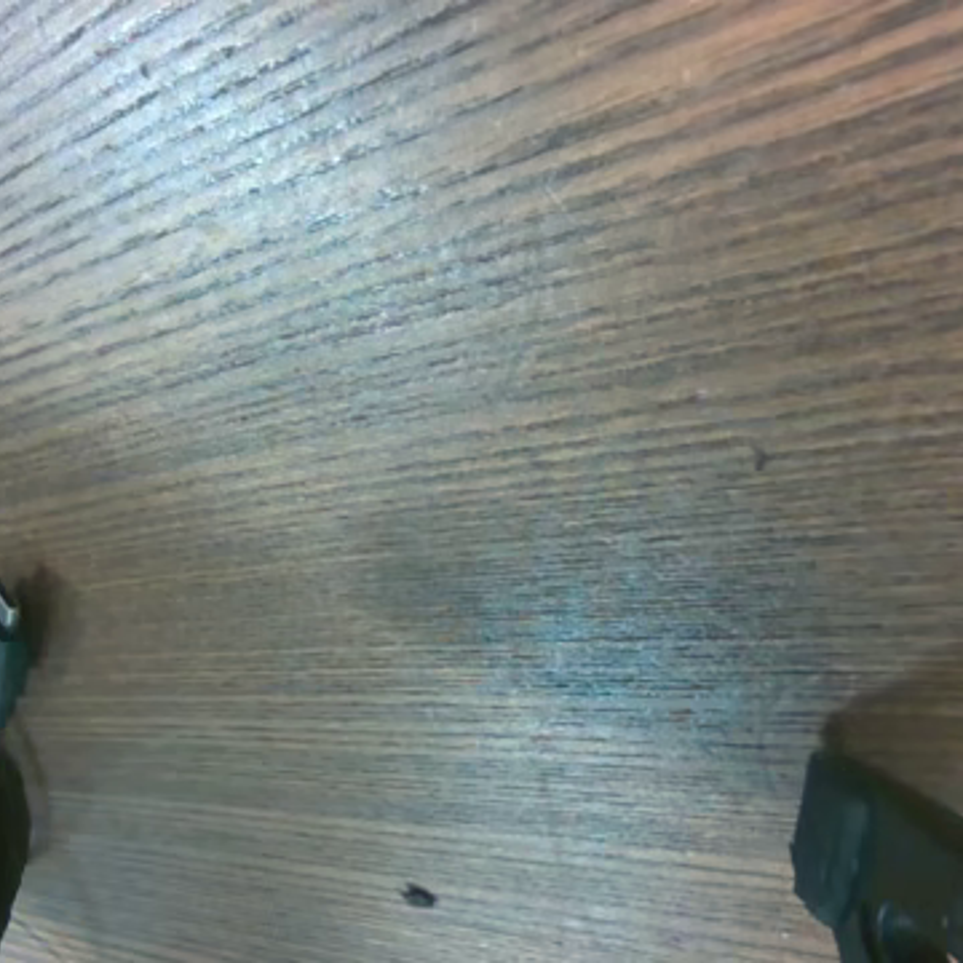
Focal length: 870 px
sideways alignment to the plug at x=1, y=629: 8 cm to the left
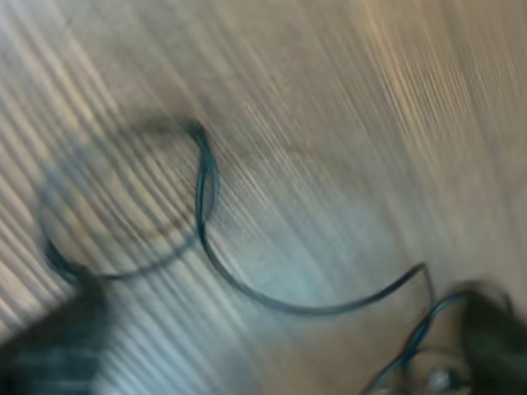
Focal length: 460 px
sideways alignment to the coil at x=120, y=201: 8 cm to the left
